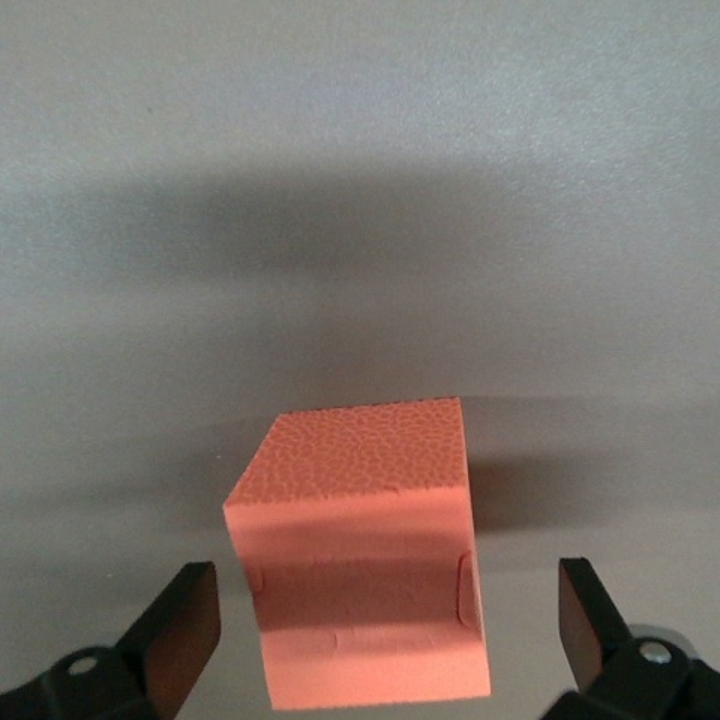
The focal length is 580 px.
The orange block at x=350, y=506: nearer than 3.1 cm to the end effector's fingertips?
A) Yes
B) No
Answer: B)
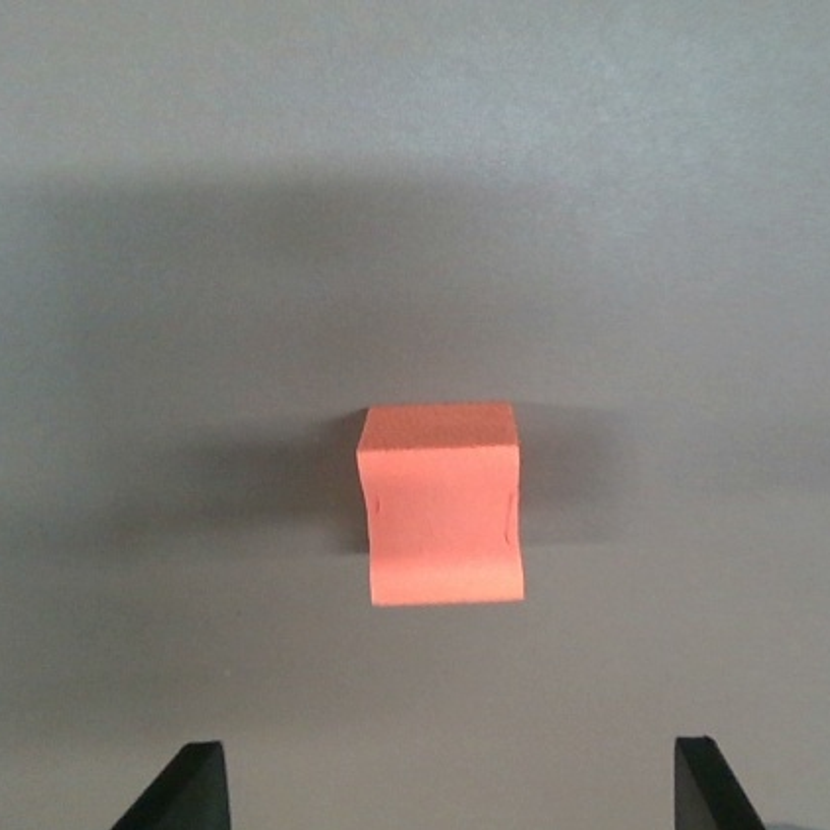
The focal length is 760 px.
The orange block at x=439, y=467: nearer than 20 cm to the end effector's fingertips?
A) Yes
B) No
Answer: A)
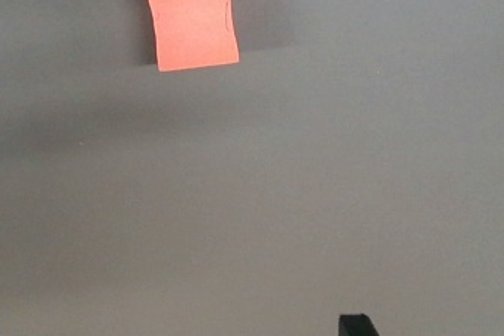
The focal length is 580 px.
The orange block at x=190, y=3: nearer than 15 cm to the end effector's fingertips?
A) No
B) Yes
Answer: A)
